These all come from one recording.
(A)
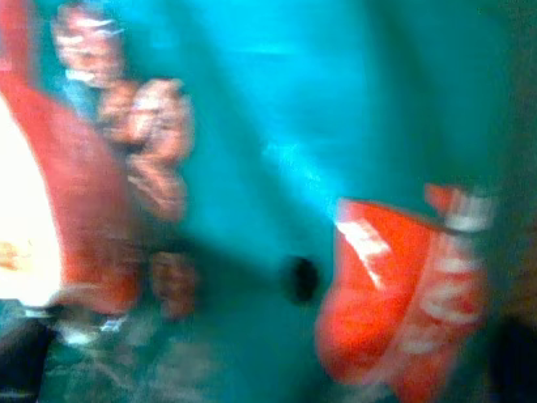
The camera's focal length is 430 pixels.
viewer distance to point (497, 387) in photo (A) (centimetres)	9.3
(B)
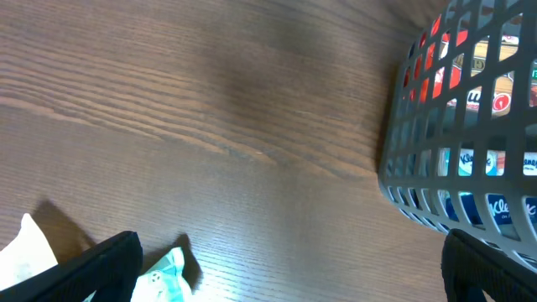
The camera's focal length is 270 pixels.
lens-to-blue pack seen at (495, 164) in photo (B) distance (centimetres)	15.4
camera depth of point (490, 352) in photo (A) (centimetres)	9.4
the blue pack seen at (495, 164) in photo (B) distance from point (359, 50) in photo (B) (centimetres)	24.5
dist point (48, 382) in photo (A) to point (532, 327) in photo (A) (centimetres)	9.9
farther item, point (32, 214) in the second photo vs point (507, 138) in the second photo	point (32, 214) in the second photo
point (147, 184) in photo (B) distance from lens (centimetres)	31.1
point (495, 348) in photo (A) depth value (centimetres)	9.3
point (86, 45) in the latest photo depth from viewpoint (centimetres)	32.3
